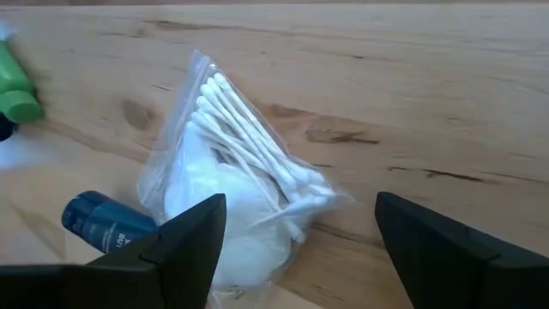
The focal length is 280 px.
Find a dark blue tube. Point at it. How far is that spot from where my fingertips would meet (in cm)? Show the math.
Where the fingertips would meet: pixel (307, 202), depth ≈ 10.9 cm
Dark blue tube: pixel (102, 225), depth ≈ 16.1 cm
Forward = object depth - fingertip depth = 16.1 - 10.9 = 5.2 cm
Right of the fingertips ≈ -11.4 cm
Down from the fingertips ≈ 2.3 cm
Distance = sqrt(forward^2 + right^2 + down^2) = sqrt(5.2^2 + (-11.4)^2 + 2.3^2) = 12.7 cm
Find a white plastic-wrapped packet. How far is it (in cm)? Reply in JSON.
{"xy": [236, 179], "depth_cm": 12.6}
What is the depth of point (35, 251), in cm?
29.8
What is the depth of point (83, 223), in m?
0.164
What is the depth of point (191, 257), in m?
0.073
